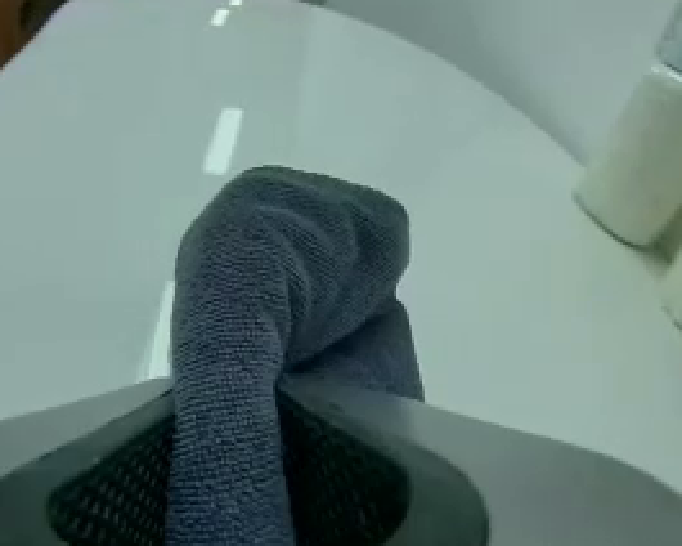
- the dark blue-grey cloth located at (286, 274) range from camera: 10.5 cm
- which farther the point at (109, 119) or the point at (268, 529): The point at (109, 119)
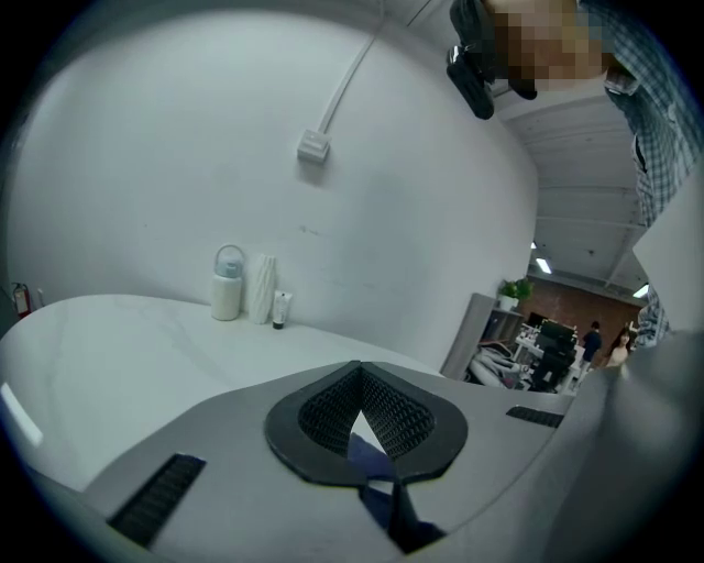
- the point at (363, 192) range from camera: 53.8 cm
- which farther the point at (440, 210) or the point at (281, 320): The point at (440, 210)
